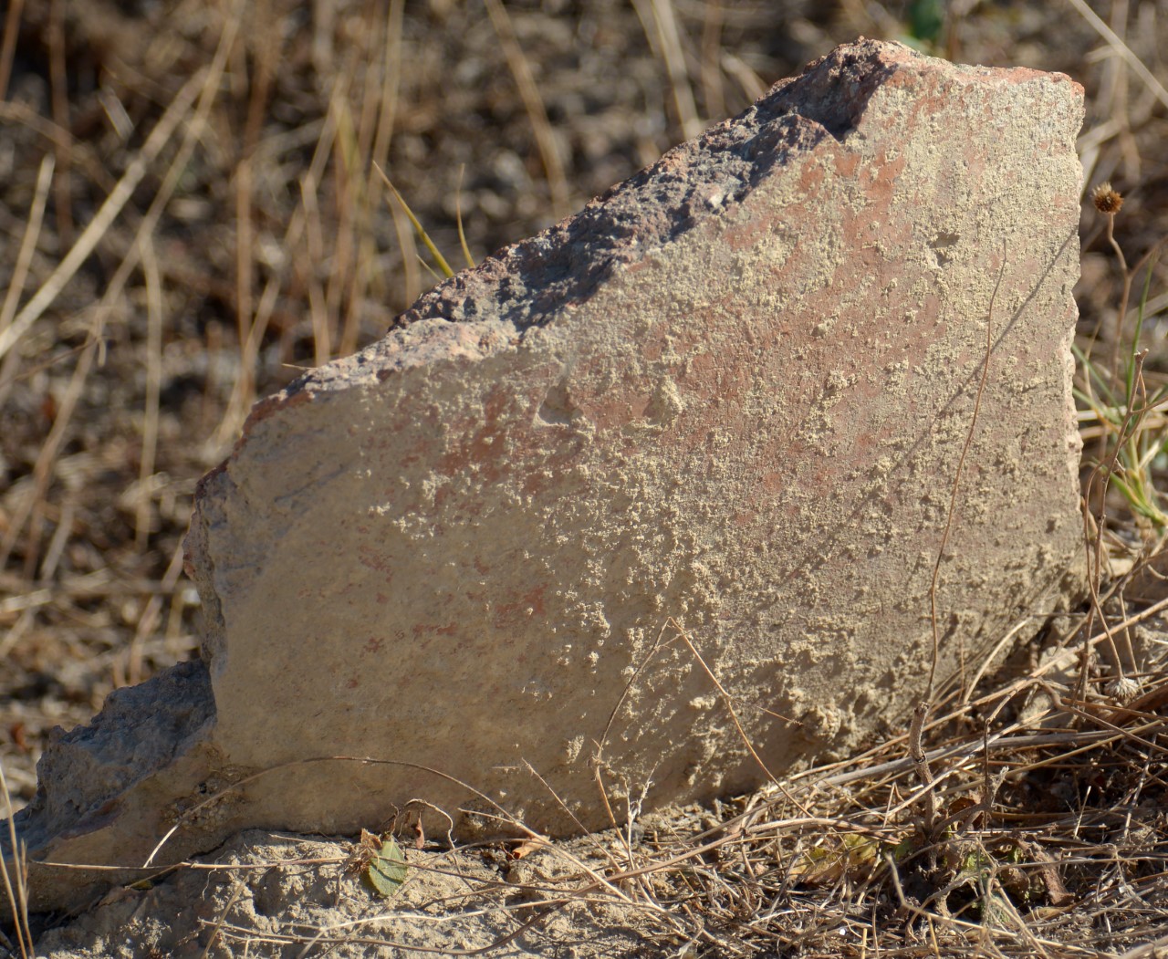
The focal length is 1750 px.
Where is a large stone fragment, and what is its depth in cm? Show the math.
Pixel: (632, 491)
Opposite edges: (36, 875), (1073, 213)
Size in pixels = sqrt((1073 - 36)**2 + (875 - 213)**2) = 1230 px
Physical size ~ 32.3 cm
Depth = focal length * physical size / size in pixels = 1750 * 32.3 / 1230 = 46.0 cm
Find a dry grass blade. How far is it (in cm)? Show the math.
Pixel: (418, 228)
Opposite edges: (378, 167), (451, 276)
Size in pixels = sqrt((451 - 378)**2 + (276 - 167)**2) = 131 px
Physical size ~ 4.1 cm
Depth = focal length * physical size / size in pixels = 1750 * 4.1 / 131 = 54.8 cm
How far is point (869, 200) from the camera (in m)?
0.450
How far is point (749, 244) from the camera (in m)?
0.440
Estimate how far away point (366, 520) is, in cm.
43.4
